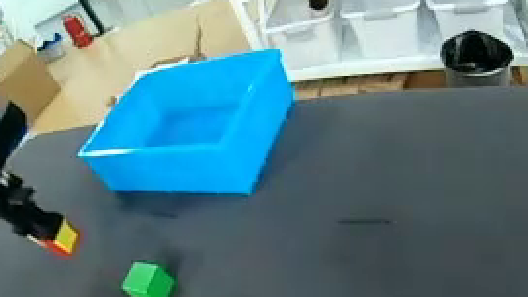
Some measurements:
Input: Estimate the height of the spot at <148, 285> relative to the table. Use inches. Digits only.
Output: 1.0
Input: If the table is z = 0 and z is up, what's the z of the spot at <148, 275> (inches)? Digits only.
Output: 1.1
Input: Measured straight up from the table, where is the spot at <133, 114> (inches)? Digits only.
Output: 1.7
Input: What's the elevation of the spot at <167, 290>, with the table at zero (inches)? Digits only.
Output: 0.0
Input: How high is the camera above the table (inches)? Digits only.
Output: 10.8
